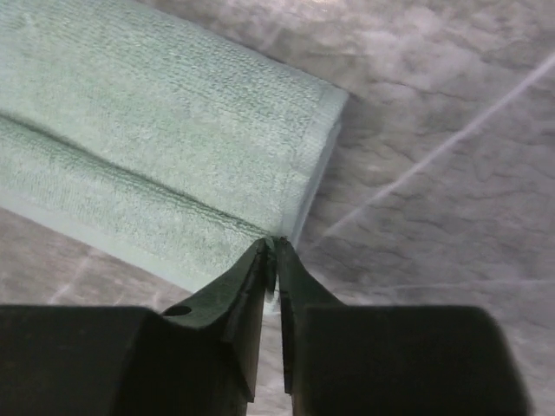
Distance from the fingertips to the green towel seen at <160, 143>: 0.067 m.
